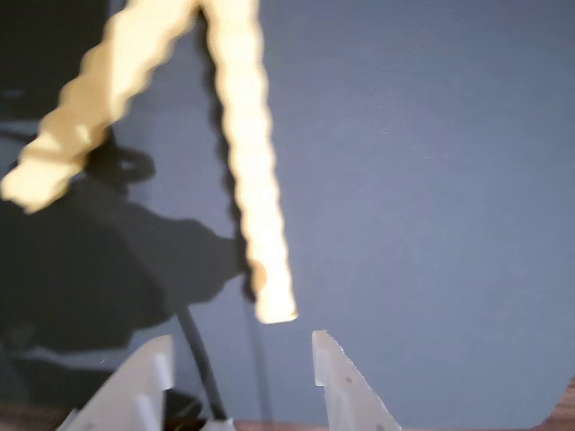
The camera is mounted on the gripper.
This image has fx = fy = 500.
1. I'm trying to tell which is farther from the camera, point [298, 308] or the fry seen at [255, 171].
Point [298, 308].
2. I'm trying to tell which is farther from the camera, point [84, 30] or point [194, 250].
Point [194, 250].
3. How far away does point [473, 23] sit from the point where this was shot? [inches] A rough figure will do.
6 inches.
